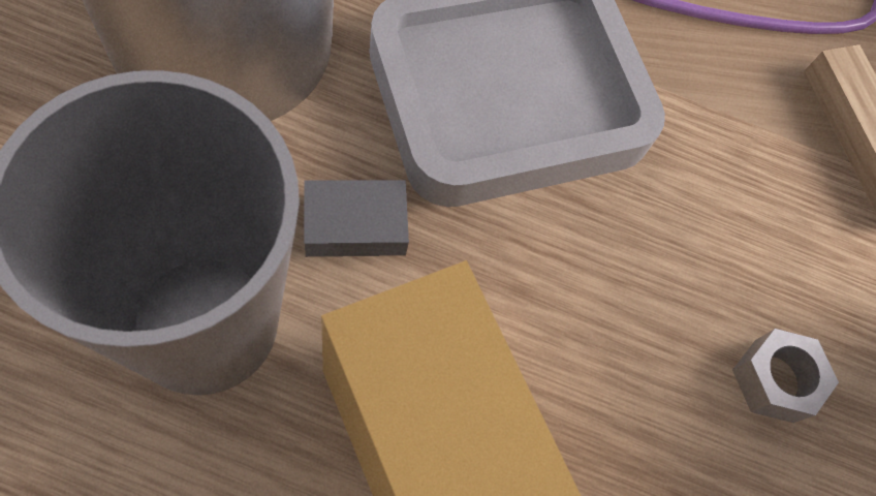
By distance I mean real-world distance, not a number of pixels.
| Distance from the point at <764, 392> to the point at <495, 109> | 132 millimetres |
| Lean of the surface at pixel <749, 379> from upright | 0° |
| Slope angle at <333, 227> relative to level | 0° |
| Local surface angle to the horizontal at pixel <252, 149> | 83° |
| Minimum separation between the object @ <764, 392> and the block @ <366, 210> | 117 millimetres |
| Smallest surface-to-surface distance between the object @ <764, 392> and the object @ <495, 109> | 75 millimetres |
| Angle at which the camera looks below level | 66° |
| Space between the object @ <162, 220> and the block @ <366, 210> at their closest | 15 millimetres |
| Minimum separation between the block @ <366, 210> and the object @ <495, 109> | 5 millimetres |
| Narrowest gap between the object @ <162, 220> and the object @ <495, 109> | 59 millimetres |
